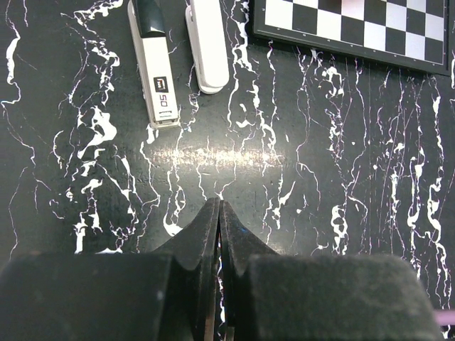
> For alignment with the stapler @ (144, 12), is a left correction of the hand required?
Yes.
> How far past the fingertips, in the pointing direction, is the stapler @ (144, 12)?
8.2 in or so.
